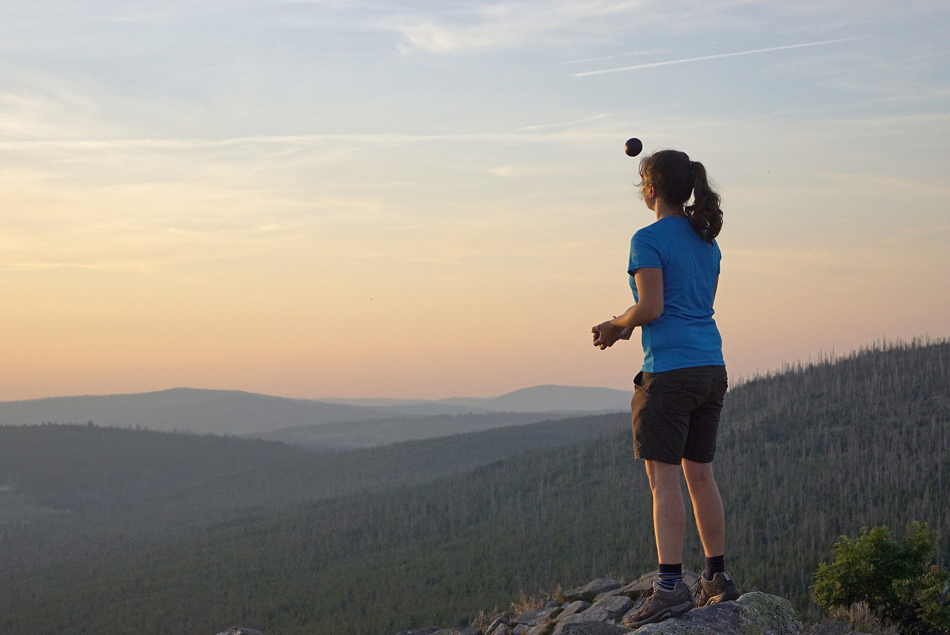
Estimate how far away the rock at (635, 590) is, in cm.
727.3
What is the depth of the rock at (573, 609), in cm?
750.0
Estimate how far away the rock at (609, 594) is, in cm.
744.1
